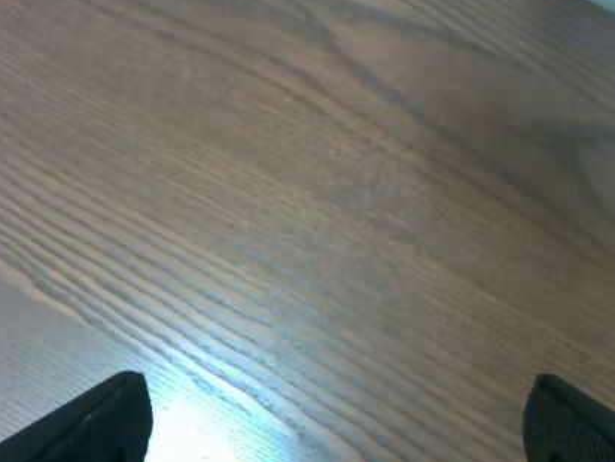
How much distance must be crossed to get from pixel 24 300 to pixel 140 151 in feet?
0.413

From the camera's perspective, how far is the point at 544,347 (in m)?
0.308

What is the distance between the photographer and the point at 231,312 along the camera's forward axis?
322 mm

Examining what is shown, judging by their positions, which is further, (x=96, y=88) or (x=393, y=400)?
(x=96, y=88)

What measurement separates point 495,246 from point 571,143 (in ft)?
0.289

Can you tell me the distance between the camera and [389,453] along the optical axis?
1.015 feet

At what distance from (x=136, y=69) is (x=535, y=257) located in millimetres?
299

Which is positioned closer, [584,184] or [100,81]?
[584,184]

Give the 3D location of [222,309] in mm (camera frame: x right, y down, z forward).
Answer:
(-55, 52, 323)

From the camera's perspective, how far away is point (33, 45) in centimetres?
34.5

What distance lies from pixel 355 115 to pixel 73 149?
7.62 inches

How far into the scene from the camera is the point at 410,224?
31.9cm

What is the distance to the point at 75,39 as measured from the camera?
0.343m

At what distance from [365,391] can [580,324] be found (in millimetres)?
148

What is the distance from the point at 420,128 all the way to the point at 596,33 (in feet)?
0.464

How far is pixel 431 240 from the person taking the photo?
0.318 meters

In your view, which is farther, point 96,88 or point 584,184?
point 96,88

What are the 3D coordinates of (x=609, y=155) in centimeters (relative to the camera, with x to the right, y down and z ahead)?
(20.5, -5.1, 31.5)

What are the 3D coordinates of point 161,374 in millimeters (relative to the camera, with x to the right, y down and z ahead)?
(-95, 94, 322)

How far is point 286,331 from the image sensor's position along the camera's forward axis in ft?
1.047

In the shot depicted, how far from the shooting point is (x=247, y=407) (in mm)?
317
